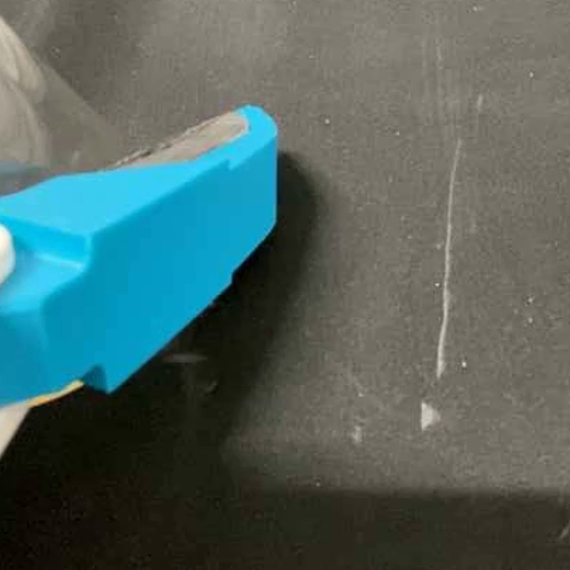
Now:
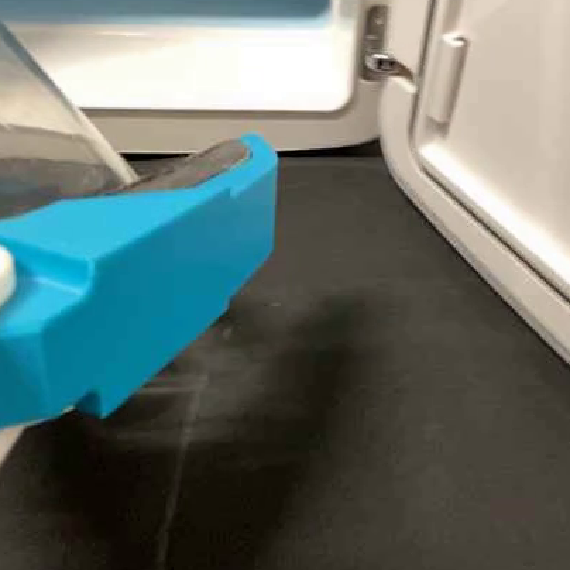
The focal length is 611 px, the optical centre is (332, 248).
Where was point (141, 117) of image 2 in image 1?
out of view
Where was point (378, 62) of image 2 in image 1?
out of view
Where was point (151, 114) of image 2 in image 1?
out of view
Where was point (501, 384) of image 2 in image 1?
out of view
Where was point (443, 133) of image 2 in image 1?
out of view
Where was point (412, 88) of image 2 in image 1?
out of view
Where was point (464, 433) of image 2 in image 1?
out of view
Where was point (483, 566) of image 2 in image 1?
out of view
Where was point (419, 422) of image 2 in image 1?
out of view
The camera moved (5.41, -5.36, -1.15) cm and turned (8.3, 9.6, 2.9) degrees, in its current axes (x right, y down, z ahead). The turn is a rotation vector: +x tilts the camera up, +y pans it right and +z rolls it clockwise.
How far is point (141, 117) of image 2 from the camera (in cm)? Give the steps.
Same point in image 1: out of view, so can't triangulate
Depth by eye ~ 29.6 cm
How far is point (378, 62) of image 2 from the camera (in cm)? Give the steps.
Same point in image 1: out of view, so can't triangulate
Depth by eye ~ 26.9 cm
